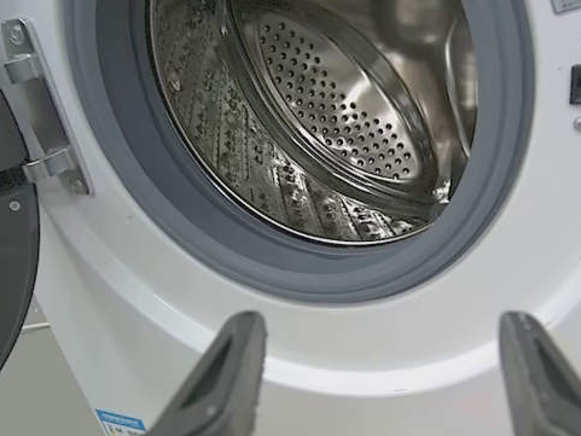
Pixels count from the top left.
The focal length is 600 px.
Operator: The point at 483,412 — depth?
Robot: 44.0 cm
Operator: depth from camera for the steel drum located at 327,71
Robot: 80.2 cm
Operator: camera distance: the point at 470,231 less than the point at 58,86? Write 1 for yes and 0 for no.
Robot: 1
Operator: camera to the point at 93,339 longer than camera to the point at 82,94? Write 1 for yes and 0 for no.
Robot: 1
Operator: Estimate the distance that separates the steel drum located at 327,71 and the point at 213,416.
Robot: 75.0 cm
